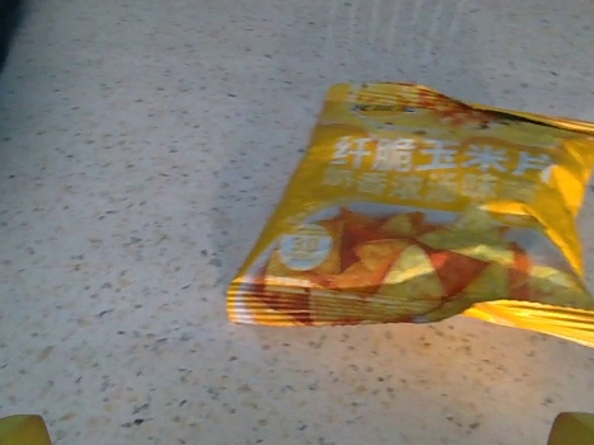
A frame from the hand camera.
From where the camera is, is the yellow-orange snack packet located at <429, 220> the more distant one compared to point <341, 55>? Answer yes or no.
No.
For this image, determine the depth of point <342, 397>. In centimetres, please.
17
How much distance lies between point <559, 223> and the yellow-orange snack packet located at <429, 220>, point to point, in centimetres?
5
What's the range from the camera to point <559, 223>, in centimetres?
18
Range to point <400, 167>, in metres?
0.21
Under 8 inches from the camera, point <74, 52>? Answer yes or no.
No.
